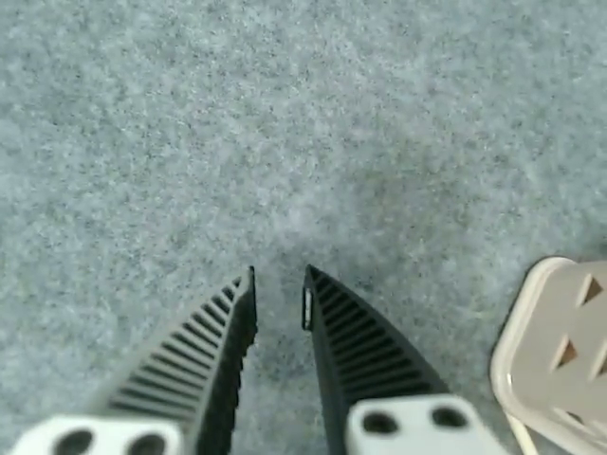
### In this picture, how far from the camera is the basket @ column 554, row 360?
around 13.9 centimetres

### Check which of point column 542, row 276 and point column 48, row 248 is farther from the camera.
point column 542, row 276

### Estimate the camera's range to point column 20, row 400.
around 13.6 centimetres

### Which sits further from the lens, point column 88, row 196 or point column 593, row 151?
point column 593, row 151

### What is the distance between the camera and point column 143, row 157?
around 15.0 centimetres

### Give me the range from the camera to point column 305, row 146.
around 16.1 centimetres

